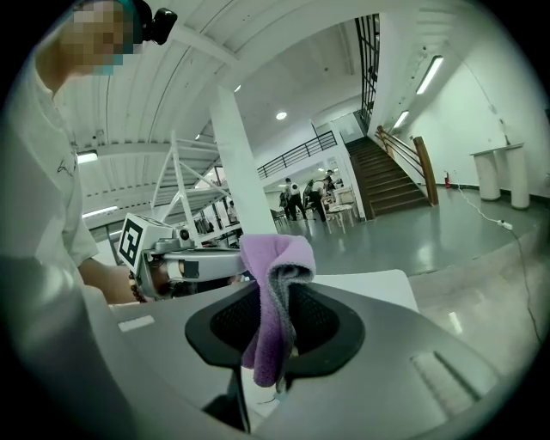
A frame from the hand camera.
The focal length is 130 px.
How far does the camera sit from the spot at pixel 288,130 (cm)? 680.7
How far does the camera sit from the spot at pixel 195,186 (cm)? 197.9
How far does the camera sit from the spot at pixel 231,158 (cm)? 115.0
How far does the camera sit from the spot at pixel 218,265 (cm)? 13.4
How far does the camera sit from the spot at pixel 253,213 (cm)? 120.8
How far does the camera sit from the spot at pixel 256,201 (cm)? 123.6
